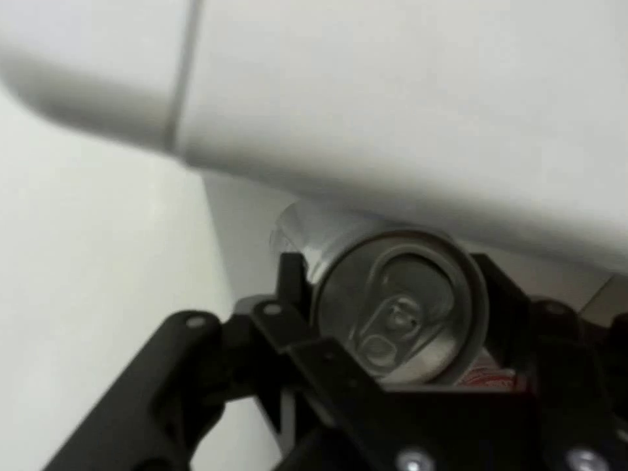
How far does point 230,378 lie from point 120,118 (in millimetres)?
75

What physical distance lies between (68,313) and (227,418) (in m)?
0.15

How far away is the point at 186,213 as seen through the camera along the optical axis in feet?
1.19

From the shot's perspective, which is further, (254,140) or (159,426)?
(159,426)

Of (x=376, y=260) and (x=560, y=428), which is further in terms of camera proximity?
(x=376, y=260)

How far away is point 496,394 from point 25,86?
9.7cm

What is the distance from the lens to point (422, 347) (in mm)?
162

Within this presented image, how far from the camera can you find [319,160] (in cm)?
6.2

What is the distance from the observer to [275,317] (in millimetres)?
121

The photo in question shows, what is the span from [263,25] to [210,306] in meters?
0.34

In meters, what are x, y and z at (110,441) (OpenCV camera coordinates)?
(-0.035, 0.035, 0.080)

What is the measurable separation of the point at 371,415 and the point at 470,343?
9.1 centimetres

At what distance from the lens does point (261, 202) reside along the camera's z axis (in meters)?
0.37

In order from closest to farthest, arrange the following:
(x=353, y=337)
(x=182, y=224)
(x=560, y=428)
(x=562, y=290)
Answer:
(x=560, y=428)
(x=353, y=337)
(x=182, y=224)
(x=562, y=290)

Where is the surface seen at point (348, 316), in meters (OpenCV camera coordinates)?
(0.011, 0.027, 0.159)

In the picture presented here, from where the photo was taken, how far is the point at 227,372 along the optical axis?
114mm

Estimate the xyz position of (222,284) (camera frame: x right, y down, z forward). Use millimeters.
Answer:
(-73, 39, 375)

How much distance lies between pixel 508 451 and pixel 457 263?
0.09 metres

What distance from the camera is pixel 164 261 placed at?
1.196ft

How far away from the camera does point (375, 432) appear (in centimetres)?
7.5

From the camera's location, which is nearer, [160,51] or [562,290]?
[160,51]

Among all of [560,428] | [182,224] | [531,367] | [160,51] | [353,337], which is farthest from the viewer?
[182,224]

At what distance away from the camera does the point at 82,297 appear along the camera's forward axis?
1.175 feet
